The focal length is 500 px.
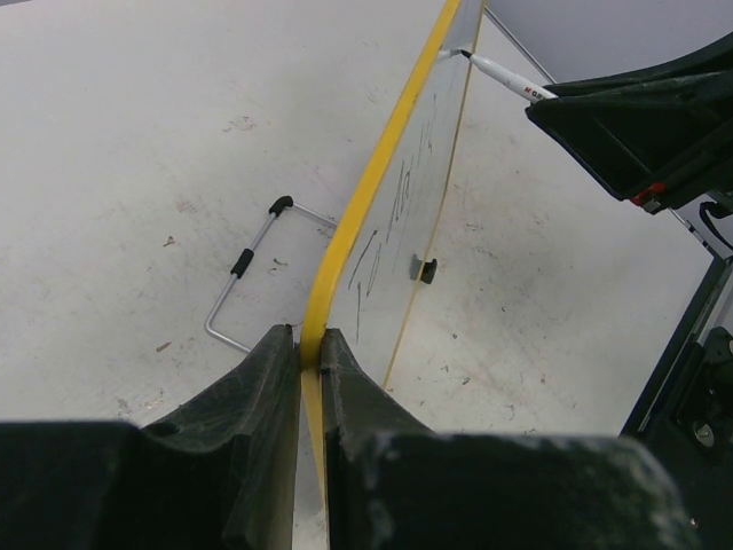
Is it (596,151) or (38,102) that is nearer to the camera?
(596,151)

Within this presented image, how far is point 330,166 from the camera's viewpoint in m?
0.524

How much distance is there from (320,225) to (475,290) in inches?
7.14

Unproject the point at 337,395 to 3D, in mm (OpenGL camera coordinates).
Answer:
(-6, -22, -90)

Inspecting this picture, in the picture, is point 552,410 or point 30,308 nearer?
point 30,308

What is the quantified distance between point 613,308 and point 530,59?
425 millimetres

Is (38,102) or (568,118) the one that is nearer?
(568,118)

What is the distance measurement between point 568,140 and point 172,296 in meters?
0.309

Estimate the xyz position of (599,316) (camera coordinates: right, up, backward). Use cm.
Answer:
(27.3, -5.0, -60.6)

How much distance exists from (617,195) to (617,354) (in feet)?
1.084

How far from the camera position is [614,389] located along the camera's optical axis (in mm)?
565

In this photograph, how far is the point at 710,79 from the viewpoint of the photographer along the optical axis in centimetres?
27.7

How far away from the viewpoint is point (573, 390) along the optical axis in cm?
53.7

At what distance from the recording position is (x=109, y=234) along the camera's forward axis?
38.8 centimetres

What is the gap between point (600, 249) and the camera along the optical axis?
0.665m

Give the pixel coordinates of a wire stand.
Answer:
(242,262)

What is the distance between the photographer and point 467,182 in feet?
1.994

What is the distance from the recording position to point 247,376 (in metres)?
0.099
